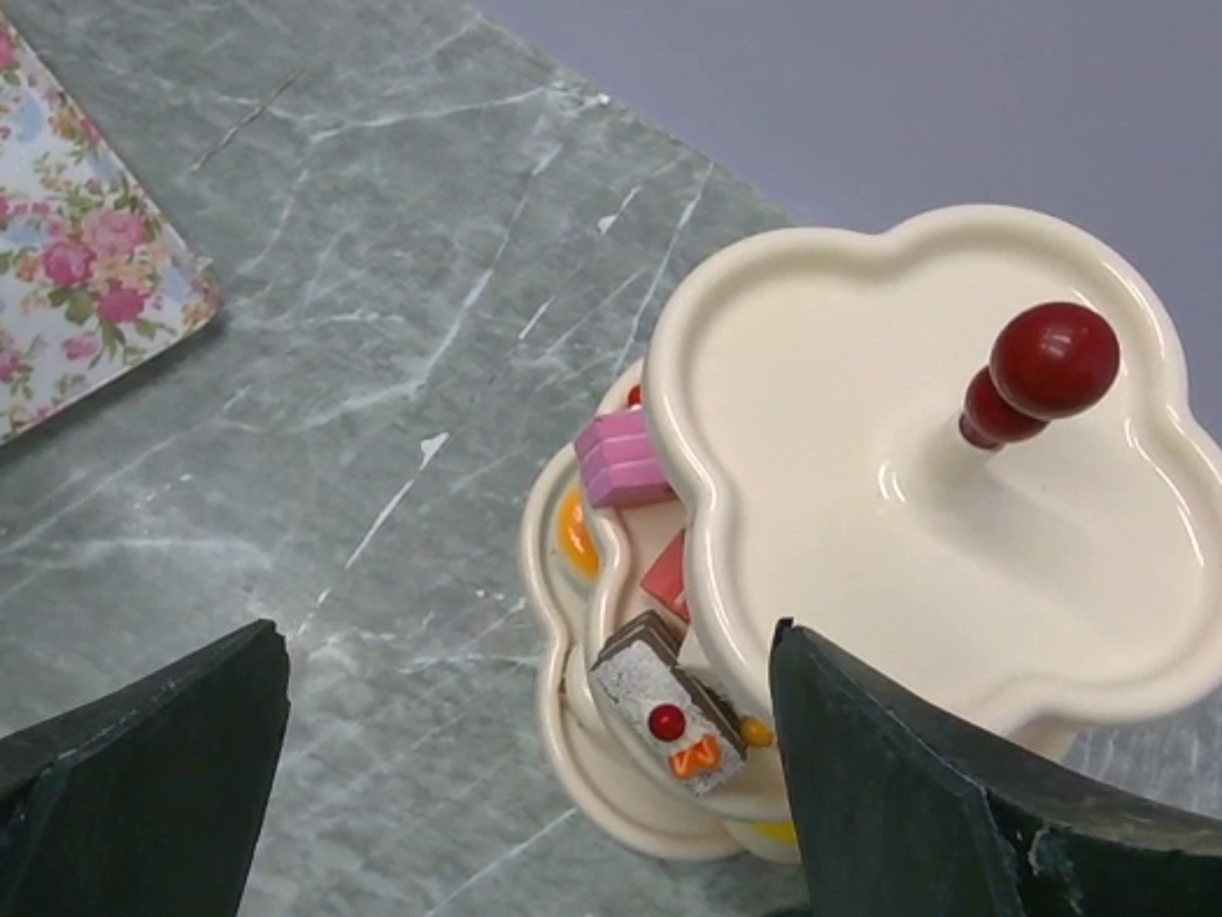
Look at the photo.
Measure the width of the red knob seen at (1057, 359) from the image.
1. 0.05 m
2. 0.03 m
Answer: 2.
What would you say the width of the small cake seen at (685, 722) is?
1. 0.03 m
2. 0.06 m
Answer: 1.
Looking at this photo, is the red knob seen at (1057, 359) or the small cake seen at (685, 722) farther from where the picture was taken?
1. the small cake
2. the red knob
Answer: 1.
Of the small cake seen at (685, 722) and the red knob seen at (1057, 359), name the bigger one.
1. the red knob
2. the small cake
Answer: 2.
